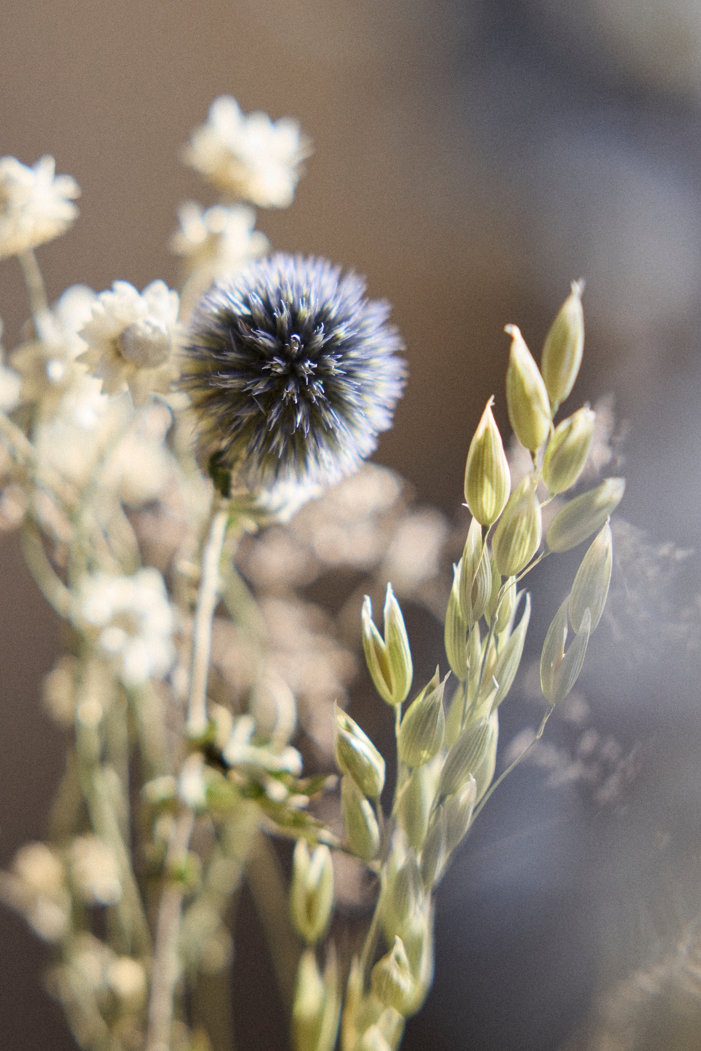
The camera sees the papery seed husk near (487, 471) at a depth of 4.6 in.
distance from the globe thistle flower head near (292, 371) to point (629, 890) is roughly 4.3 in
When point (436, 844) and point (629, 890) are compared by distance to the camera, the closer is point (436, 844).
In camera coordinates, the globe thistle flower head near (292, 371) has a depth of 5.5 in.
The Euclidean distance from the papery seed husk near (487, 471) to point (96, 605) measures 3.8 in.
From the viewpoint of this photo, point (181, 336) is 5.6 in away.
